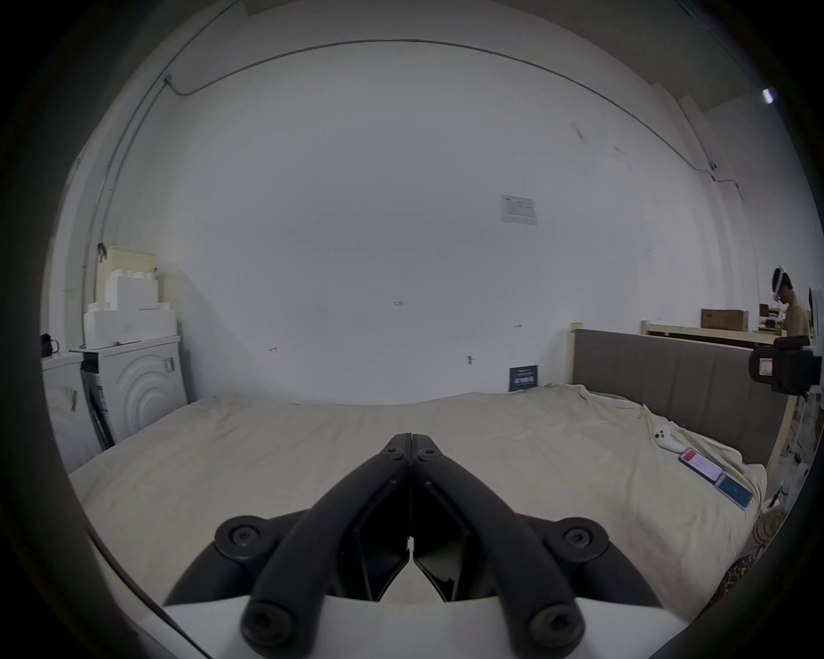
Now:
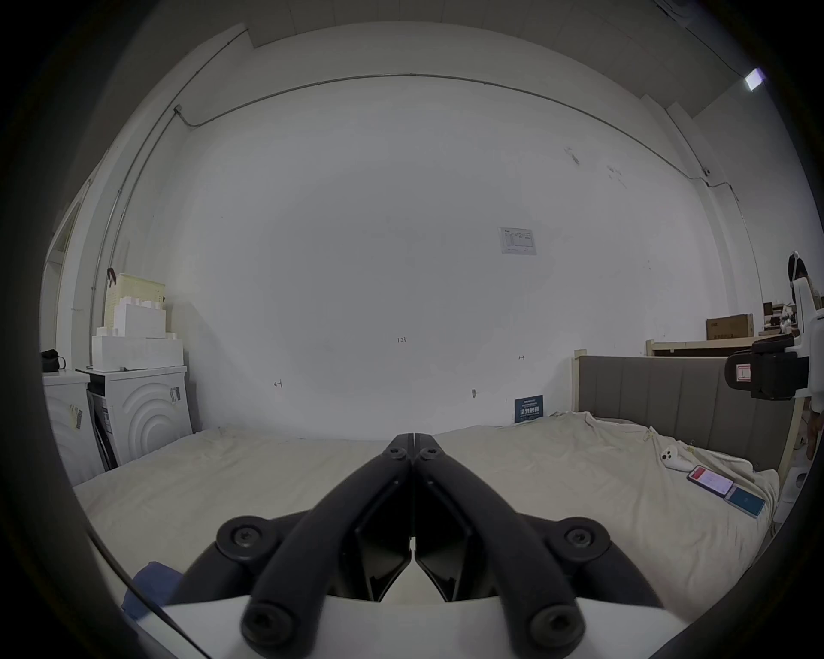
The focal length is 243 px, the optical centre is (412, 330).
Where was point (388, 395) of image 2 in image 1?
[384, 360]
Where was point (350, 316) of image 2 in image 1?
[347, 279]
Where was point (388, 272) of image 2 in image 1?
[386, 235]
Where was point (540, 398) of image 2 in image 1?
[534, 368]
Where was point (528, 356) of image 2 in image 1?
[524, 325]
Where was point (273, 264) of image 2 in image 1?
[268, 227]
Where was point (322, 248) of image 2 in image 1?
[319, 210]
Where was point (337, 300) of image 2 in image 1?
[334, 263]
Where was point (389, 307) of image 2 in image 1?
[386, 270]
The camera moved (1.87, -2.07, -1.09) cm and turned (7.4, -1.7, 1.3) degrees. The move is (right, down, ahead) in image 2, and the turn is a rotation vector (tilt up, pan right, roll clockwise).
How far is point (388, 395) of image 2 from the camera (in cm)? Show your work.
Same point in image 1: (384, 360)
Lens distortion: small
Without the rotation = (384, 360) rotated by (-7.4, 1.7, -1.3) degrees = (392, 393)
Parallax in x = 392 − 388 = 4 px, too small to triangulate
Estimated depth ≈ 112.5 cm
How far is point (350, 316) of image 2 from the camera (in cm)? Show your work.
Same point in image 1: (347, 279)
Lens distortion: small
Without the rotation = (347, 279) rotated by (-7.4, 1.7, -1.3) degrees = (355, 313)
Parallax in x = 355 − 350 = 5 px, too small to triangulate
Estimated depth ≈ 114.1 cm
